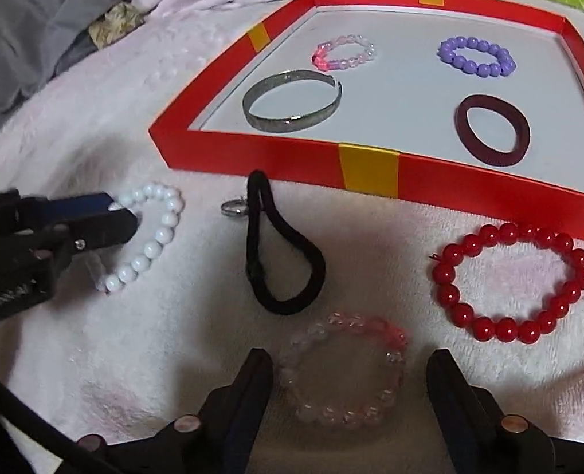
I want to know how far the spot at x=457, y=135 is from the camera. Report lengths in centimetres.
16.6
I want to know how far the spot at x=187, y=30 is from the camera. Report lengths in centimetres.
39.8
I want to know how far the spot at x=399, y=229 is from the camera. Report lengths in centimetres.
14.3
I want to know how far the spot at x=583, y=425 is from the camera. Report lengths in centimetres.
7.8
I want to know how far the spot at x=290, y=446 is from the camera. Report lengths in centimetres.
10.5
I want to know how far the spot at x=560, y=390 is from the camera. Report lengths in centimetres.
8.8
